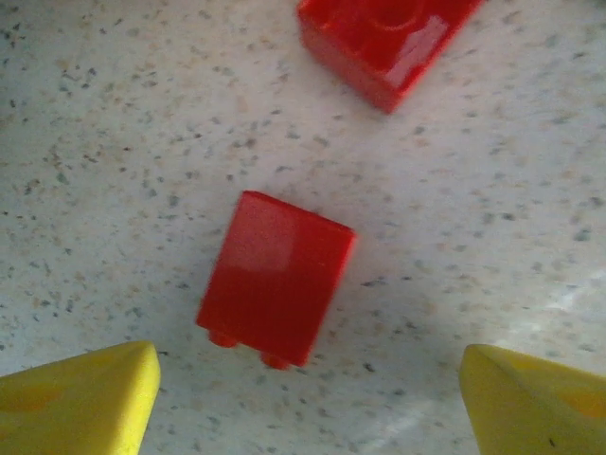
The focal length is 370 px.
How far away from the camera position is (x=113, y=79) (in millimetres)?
109

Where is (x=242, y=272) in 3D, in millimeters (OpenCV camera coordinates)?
(-15, 12, 95)

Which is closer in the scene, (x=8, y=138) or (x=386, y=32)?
(x=386, y=32)

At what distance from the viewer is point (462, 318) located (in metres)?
0.107

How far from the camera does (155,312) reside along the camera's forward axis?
114mm

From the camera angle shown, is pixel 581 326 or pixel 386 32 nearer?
pixel 386 32

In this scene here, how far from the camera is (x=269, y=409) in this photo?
4.48 inches

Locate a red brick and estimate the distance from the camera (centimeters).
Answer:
(275,289), 9.5 centimeters

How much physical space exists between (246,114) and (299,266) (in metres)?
0.047

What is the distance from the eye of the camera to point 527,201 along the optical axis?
0.103 meters

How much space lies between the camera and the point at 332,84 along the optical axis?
10.4 cm

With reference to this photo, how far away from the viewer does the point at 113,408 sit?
7.4 cm

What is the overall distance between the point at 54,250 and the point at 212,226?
52mm

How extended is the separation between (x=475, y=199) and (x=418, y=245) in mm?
21

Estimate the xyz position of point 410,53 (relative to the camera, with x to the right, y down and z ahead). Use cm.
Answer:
(2.4, -3.8, 8.1)

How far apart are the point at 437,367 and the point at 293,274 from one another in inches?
2.12

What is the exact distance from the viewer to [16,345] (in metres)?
0.118
